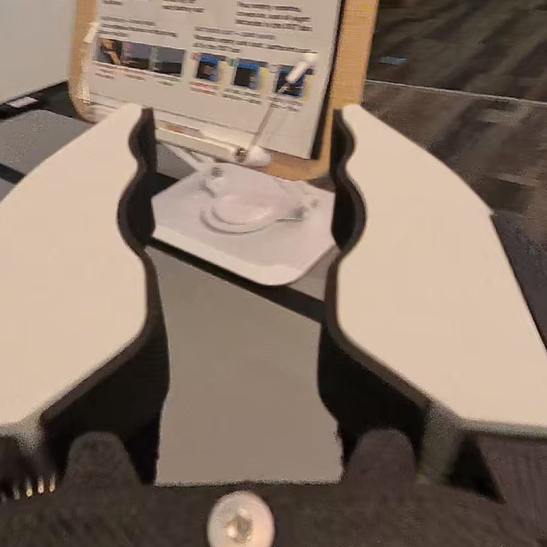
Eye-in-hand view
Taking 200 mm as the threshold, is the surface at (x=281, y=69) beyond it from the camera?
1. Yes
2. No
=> 1
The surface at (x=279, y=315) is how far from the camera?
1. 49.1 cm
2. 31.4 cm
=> 1
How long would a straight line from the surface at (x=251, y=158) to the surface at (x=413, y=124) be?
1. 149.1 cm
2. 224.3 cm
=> 2
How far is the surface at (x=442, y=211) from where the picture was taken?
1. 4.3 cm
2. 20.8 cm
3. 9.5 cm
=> 3
